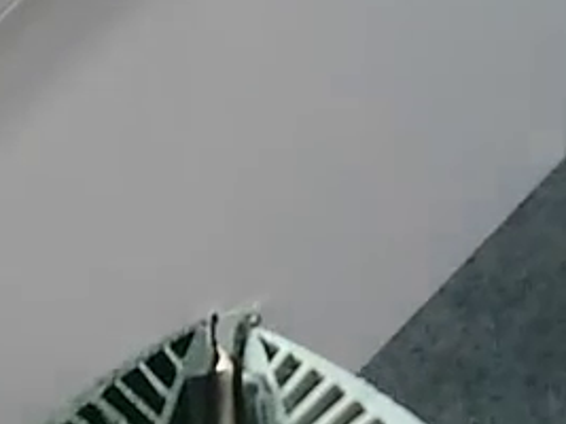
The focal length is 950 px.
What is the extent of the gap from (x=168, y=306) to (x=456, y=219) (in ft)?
0.455

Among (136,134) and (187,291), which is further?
(187,291)

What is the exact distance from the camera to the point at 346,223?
401mm

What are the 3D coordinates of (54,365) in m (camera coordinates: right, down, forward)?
(-0.087, 0.058, 0.360)

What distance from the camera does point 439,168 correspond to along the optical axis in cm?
41.4

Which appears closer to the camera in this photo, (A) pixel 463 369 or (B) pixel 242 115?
(B) pixel 242 115

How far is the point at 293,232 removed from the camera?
390 millimetres

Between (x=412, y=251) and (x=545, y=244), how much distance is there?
0.058 metres

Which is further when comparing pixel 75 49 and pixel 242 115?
pixel 242 115

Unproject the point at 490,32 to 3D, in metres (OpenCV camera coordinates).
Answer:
(0.086, -0.074, 0.398)

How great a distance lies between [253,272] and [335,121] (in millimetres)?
69

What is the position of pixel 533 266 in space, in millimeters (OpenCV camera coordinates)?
(109, 24, 422)

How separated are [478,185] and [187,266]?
14.0 cm

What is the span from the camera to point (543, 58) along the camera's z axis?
41.7 centimetres

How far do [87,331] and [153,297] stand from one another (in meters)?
0.028

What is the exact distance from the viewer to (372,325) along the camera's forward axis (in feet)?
1.415

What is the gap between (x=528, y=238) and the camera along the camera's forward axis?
43.2cm

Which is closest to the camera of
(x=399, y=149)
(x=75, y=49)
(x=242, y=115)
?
(x=75, y=49)

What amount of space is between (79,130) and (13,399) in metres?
0.107

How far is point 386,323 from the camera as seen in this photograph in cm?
43.5

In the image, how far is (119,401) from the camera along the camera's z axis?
0.380ft

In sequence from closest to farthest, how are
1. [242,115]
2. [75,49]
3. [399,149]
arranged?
[75,49] < [242,115] < [399,149]

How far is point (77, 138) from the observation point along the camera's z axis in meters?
0.328
